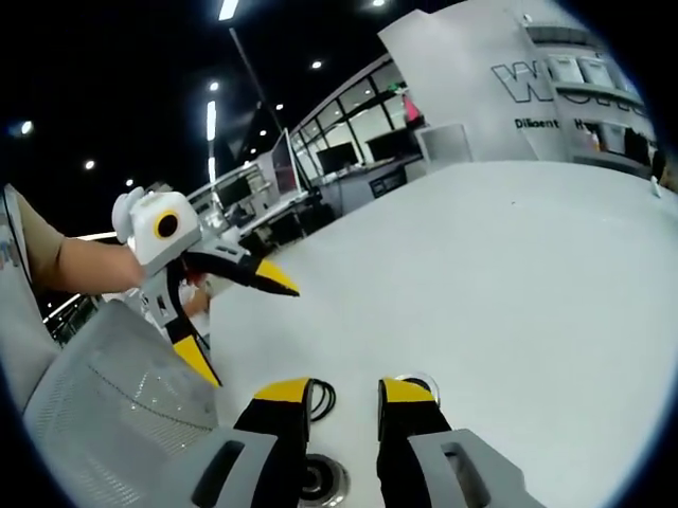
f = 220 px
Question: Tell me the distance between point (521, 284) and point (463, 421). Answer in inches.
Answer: 6.3

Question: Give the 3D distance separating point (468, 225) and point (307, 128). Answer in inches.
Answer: 182.3

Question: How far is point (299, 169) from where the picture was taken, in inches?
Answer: 30.6

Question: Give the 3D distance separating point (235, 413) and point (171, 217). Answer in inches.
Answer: 7.9

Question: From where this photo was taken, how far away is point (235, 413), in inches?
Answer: 7.0

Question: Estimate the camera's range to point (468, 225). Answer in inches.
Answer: 13.5

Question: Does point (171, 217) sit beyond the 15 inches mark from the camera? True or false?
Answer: false

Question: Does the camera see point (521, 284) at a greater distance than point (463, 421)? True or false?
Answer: true

